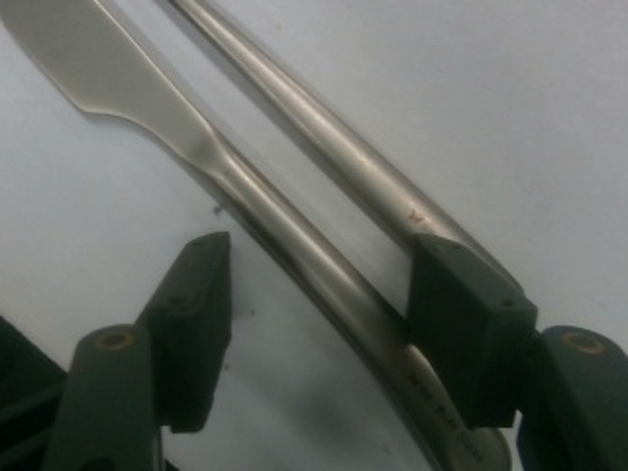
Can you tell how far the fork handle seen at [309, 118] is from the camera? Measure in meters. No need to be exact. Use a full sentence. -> In this image, the depth of the fork handle seen at [309, 118] is roughly 0.11 m.
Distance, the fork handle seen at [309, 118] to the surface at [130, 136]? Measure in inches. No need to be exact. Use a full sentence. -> The fork handle seen at [309, 118] and the surface at [130, 136] are 2 in apart.
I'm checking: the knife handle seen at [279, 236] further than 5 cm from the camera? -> Yep.
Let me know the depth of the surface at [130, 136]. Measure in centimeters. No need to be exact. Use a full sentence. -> The estimated depth of the surface at [130, 136] from the camera is 10 cm.
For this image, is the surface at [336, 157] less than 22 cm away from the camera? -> Yep.
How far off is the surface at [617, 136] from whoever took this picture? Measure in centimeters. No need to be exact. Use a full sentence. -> Seen from the camera, the surface at [617, 136] lies at a depth of 12 cm.
